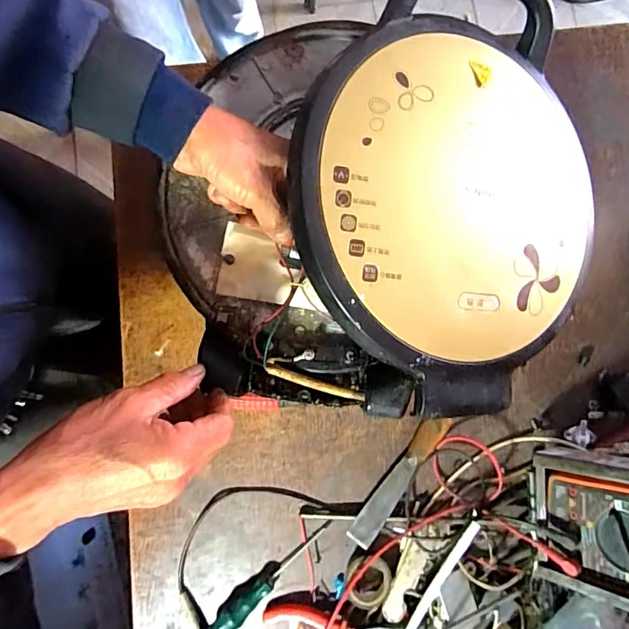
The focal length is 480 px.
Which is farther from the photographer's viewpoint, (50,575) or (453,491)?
(50,575)

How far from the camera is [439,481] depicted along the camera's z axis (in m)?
0.485

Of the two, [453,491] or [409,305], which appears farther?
[453,491]

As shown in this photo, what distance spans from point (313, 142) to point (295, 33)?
0.574 feet

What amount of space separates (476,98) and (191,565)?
0.515 m

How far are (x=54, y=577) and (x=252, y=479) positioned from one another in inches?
34.76

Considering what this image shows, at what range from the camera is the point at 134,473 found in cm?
32.5

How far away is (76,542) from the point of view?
1222mm

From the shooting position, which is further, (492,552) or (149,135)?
(492,552)

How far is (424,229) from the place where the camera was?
1.220 feet

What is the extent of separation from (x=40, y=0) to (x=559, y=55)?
49.5 cm

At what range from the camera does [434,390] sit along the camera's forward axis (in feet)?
1.290

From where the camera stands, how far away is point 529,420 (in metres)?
0.487

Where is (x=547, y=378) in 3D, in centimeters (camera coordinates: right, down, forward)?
(24.8, 6.7, 49.3)

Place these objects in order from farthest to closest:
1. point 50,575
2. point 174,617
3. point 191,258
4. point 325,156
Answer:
point 50,575, point 174,617, point 191,258, point 325,156

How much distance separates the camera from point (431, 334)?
1.261 feet

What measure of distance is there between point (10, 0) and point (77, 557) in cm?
121.7

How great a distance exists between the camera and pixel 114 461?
0.321 meters

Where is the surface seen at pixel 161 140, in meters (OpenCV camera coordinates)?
(-0.113, -0.131, 0.361)

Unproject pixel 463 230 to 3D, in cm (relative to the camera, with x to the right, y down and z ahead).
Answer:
(12.4, -7.1, 38.2)

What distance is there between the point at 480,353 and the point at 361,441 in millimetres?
164

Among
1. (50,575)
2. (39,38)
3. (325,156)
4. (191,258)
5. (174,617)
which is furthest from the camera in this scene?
(50,575)

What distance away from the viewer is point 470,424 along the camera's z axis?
48.9 cm
